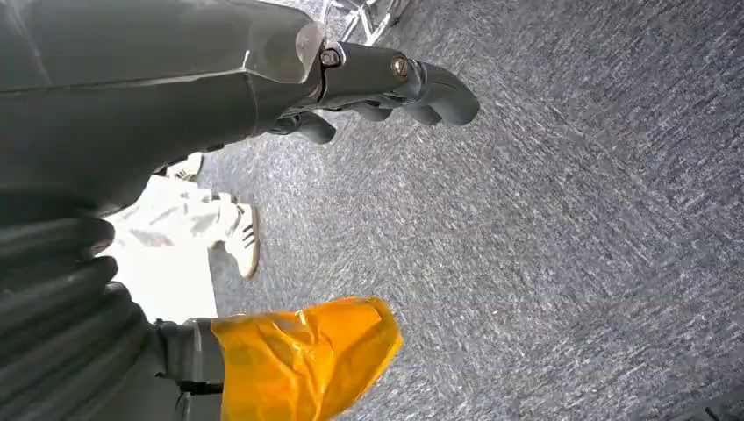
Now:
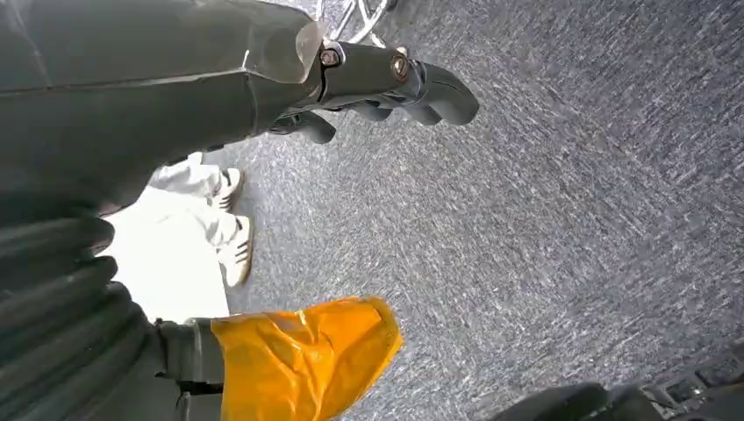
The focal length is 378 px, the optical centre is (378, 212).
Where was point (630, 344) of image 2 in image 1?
[635, 375]
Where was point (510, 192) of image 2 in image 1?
[511, 212]
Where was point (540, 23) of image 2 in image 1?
[543, 43]
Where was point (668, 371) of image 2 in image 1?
[675, 406]
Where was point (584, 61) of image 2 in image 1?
[589, 83]
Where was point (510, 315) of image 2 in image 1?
[509, 339]
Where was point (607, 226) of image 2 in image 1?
[611, 251]
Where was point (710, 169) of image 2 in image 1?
[718, 196]
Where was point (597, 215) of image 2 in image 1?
[601, 239]
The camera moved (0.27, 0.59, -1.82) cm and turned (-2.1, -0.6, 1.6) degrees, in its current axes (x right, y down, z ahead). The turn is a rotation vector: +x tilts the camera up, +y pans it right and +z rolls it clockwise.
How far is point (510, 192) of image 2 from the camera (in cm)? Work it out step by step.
Match in image 1: (511, 212)
Lens distortion: small
With the camera's turn undone = (511, 212) rotated by (2.1, 0.6, -1.6) degrees = (515, 194)
Parallax in x = 515 − 510 = 5 px, too small to triangulate
Depth ≈ 66.5 cm
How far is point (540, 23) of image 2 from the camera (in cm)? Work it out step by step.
Match in image 1: (543, 43)
Lens distortion: small
With the camera's turn undone = (543, 43) rotated by (2.1, 0.6, -1.6) degrees = (546, 21)
Parallax in x = 546 − 540 = 6 px, too small to triangulate
Depth ≈ 66.4 cm
